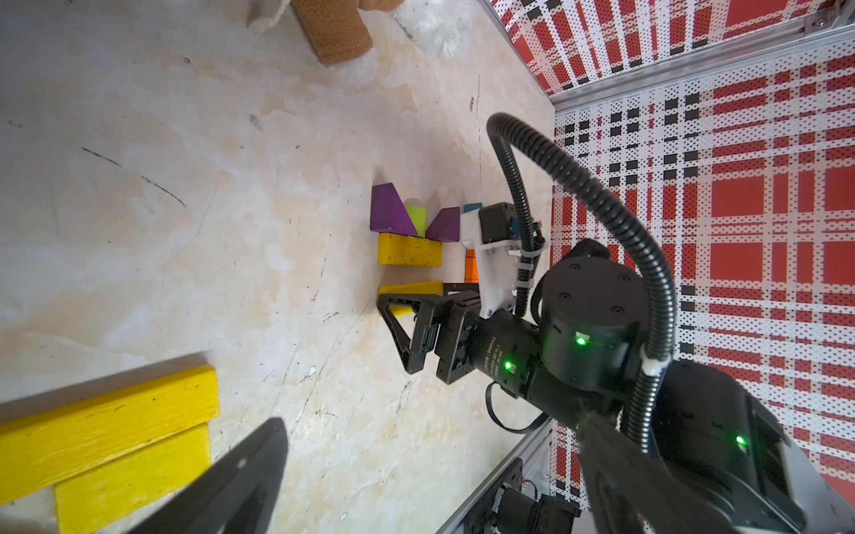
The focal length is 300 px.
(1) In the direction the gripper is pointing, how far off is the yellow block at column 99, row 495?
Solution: 2.6 centimeters
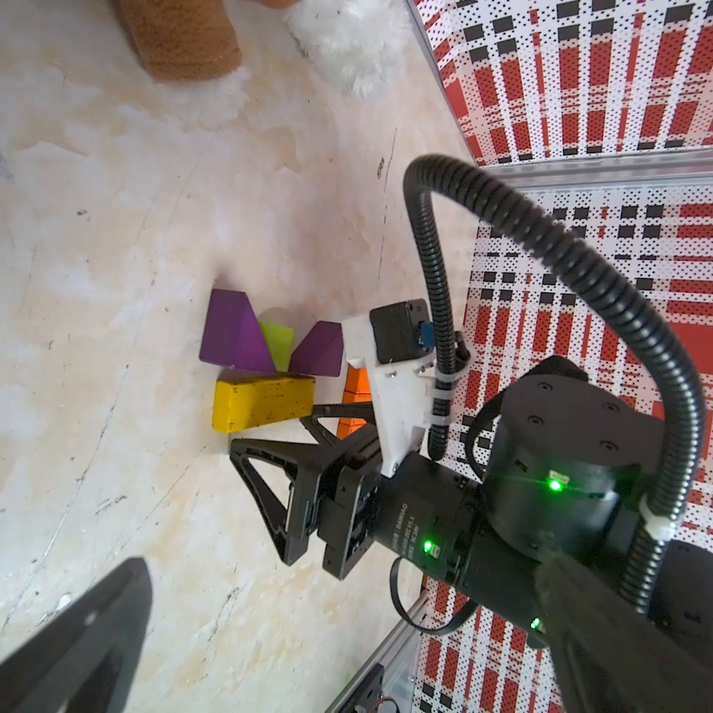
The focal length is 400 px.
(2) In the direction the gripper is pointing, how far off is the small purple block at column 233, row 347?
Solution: 14.4 centimeters
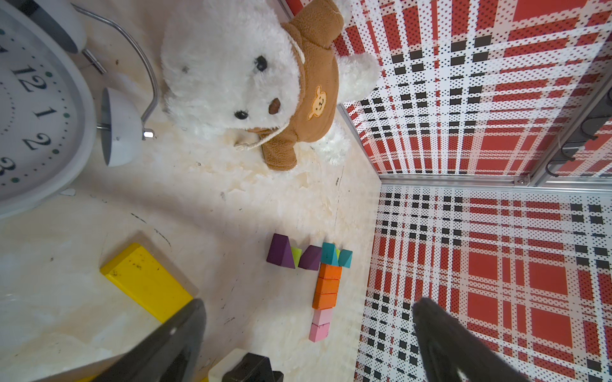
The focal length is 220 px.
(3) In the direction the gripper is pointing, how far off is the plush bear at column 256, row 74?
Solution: 14.1 centimeters
